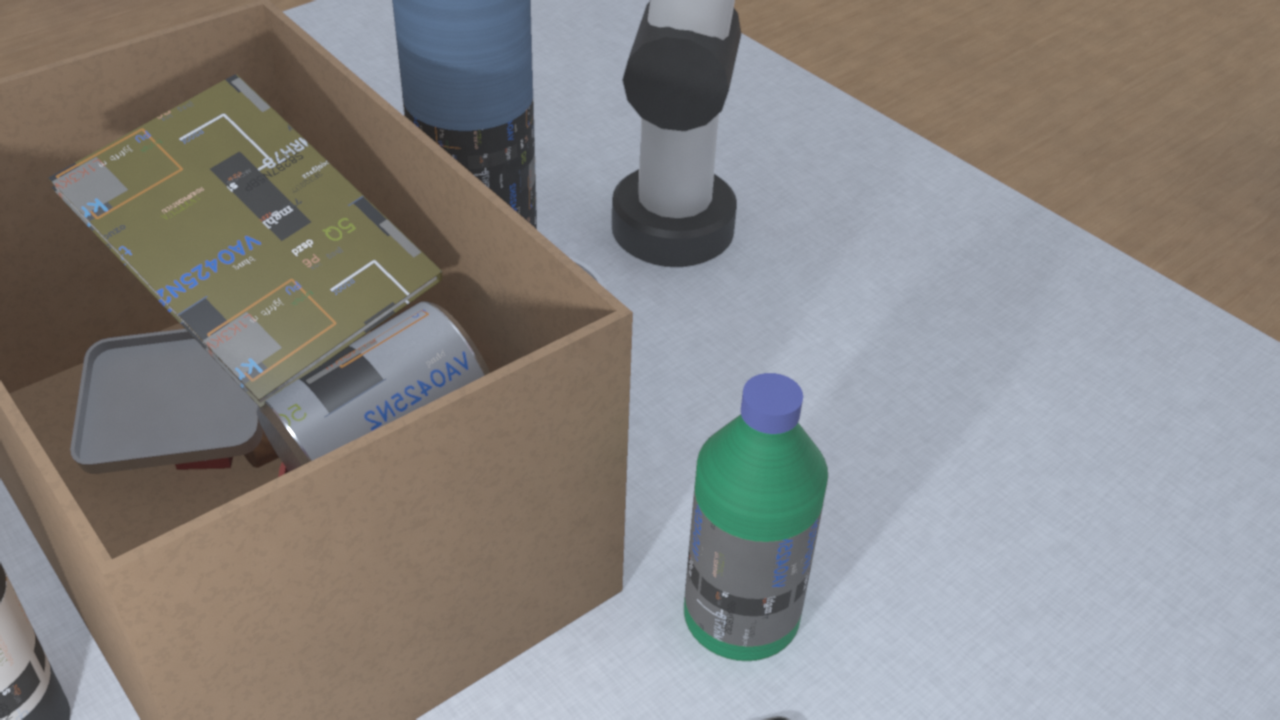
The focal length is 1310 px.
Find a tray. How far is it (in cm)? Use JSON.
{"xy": [158, 405], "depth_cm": 81.6}
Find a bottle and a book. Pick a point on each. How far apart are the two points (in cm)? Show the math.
Bottle: pixel (754, 525), depth ≈ 66.2 cm
Book: pixel (246, 236), depth ≈ 71.3 cm
Difference in the image plane ≈ 31.2 cm
Depth difference = 71.3 - 66.2 = 5.1 cm
Distance = sqrt(difference in the image plane^2 + depth difference^2) = sqrt(31.2^2 + 5.1^2) = 31.6 cm
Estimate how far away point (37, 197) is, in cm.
80.9
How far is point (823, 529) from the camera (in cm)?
81.6
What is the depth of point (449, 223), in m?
0.742
